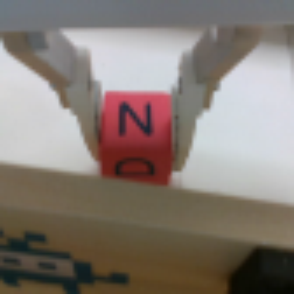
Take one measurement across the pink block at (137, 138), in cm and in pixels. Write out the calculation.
Real span ≈ 3.6 cm
Opposite edges: (103, 138), (169, 138)
Apparent span = 169 − 103 = 66 px
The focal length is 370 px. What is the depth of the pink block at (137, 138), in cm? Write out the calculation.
Depth = focal length × real span ÷ apparent span = 370 × 3.6 ÷ 66 = 20.2 cm
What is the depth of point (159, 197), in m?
0.124
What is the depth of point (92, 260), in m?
0.155
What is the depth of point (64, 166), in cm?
20.9
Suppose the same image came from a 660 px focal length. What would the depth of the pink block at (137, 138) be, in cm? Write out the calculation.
Depth = focal length × real span ÷ apparent span = 660 × 3.6 ÷ 66 = 36.0 cm
